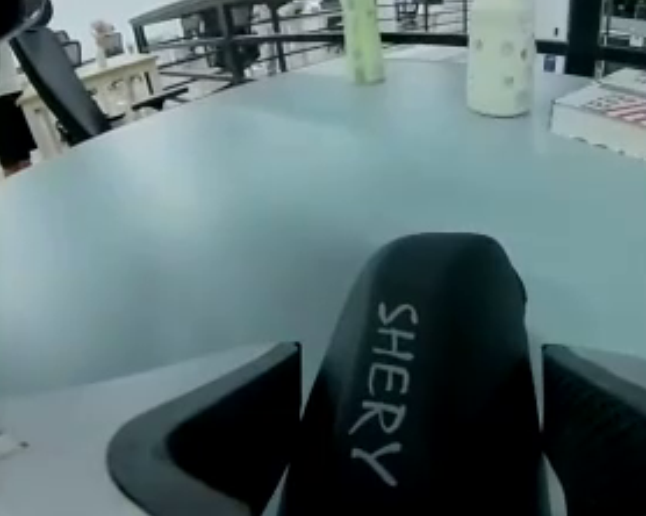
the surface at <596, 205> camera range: 20.2 cm
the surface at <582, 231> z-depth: 18.9 cm
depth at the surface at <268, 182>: 32.2 cm
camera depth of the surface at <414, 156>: 30.5 cm
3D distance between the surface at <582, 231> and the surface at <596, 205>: 3.6 cm
